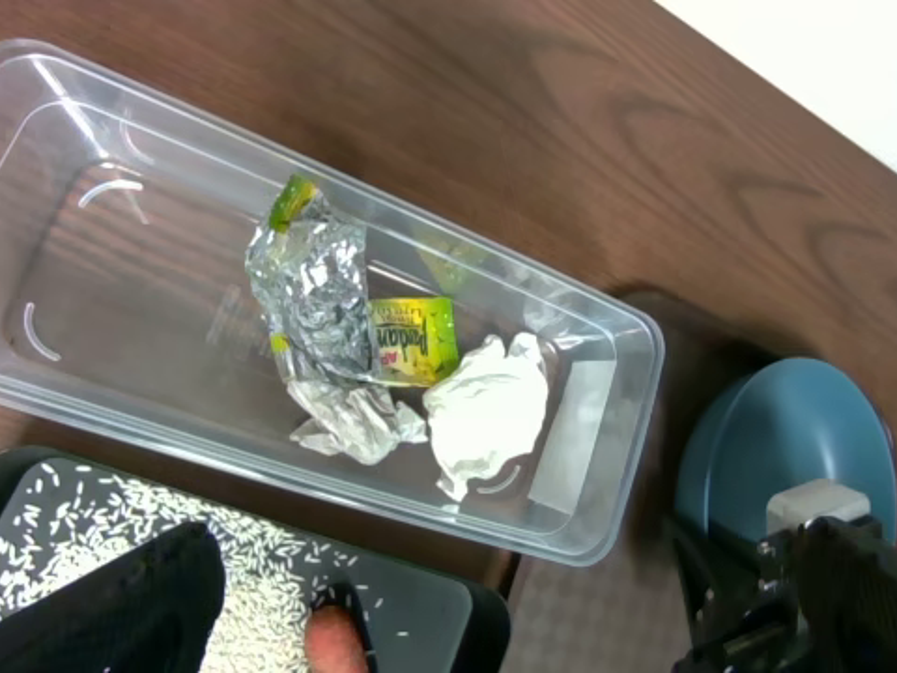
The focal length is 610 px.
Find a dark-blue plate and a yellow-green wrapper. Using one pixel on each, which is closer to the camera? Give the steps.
Dark-blue plate: pixel (789, 449), depth ≈ 46.6 cm
Yellow-green wrapper: pixel (410, 341), depth ≈ 35.2 cm
Depths: 35.2 < 46.6
Closer to the camera: yellow-green wrapper
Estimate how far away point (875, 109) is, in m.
0.493
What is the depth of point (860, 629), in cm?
8.0
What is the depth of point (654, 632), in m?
0.415
